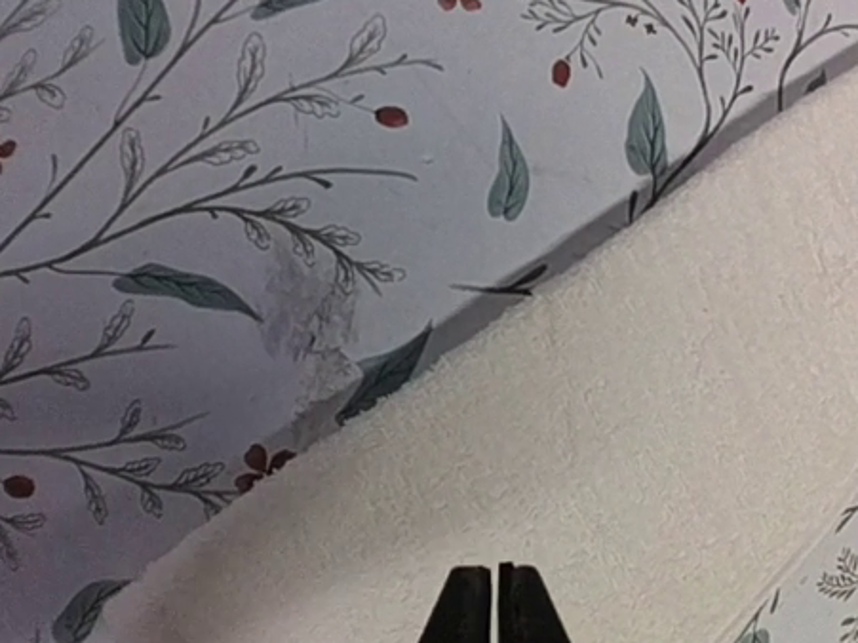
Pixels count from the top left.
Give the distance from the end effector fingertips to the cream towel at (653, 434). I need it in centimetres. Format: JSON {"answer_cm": 8.3}
